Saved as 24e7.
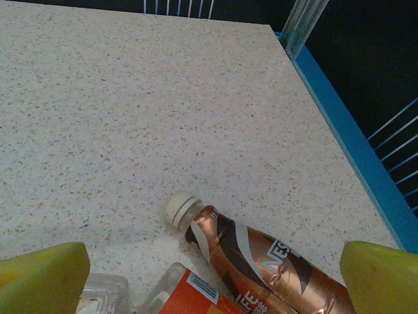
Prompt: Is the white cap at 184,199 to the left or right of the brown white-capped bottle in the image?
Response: left

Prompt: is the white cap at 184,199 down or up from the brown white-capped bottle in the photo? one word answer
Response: up

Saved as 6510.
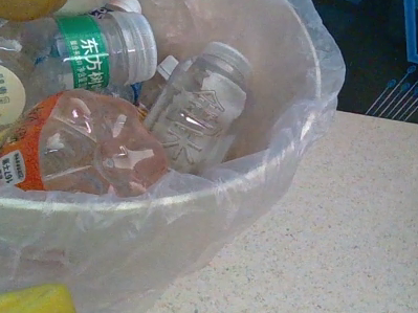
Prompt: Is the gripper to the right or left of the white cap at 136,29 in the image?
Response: right

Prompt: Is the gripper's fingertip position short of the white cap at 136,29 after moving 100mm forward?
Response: yes

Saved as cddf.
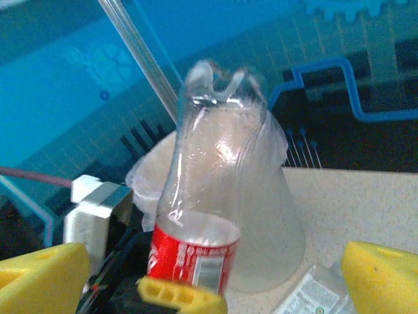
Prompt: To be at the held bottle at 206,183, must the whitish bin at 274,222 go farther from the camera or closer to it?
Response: closer

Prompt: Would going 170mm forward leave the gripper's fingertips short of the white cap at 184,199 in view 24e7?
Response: no

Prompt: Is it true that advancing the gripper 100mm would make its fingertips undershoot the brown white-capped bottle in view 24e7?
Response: no

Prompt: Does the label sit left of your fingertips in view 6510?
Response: yes

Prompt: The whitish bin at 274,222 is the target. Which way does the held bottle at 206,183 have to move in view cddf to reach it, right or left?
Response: right

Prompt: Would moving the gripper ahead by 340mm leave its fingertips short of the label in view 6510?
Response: no

